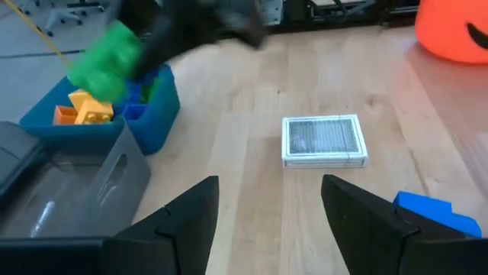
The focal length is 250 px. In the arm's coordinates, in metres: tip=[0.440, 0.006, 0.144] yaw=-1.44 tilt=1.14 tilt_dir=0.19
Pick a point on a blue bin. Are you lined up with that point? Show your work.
Blue bin: pixel (149, 114)
Spot straight below the gripper: below the image
Offset right in the image ~ -0.140 m
Offset up in the image ~ 0.169 m
Image right, in the arm's axes = (cos(yaw), sin(yaw)) = (cos(-1.44), sin(-1.44)) = (0.130, -0.991)
Image up, in the arm's axes = (-sin(yaw), cos(yaw)) = (0.991, 0.130)
Move = offset right * image right + offset up * image up = -0.140 * (0.130, -0.991) + 0.169 * (0.991, 0.130) = (0.149, 0.161) m
New position = tip + move = (0.440, 0.006) + (0.149, 0.161) = (0.589, 0.167) m
Distance to move = sqrt(0.149**2 + 0.161**2) = 0.219 m
Lined up (within 0.02 m)? 0.219 >= 0.02, so no
